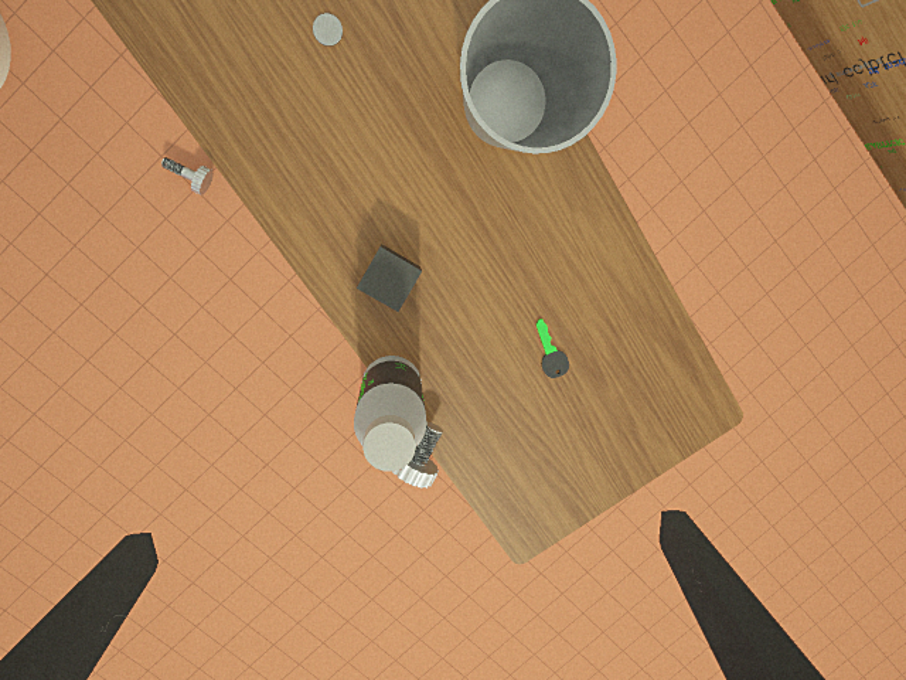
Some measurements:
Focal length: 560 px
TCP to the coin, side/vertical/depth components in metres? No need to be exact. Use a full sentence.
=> The fingertips will meet the coin after a gripper-frame move of 0.07 m left, 0.14 m up and 0.34 m forward.
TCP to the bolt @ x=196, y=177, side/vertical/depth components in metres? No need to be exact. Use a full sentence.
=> The fingertips will meet the bolt @ x=196, y=177 after a gripper-frame move of 0.16 m left, 0.05 m up and 0.31 m forward.
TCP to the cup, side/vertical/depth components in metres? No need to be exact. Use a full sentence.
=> The fingertips will meet the cup after a gripper-frame move of 0.07 m right, 0.12 m up and 0.35 m forward.
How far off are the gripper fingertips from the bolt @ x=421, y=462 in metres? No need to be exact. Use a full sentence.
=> Right now, the bolt @ x=421, y=462 is 0.33 m from the gripper tips.
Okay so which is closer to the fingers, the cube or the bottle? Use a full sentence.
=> Considering the cube and the bottle, the one nearest the gripper tips turns out to be the bottle.
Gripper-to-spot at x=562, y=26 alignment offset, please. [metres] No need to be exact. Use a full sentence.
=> The gripper is lined up with the spot at x=562, y=26 once it moves 0.08 m right and 0.13 m up.
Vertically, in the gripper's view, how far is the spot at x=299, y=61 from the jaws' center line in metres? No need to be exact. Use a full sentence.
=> The up/down offset of the spot at x=299, y=61 from the tool axis, in the end effector's frame, is 0.12 m up.
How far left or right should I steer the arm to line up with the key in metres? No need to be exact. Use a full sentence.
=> Centering the tool tip on the key calls for a sideways translation of 0.09 m right.
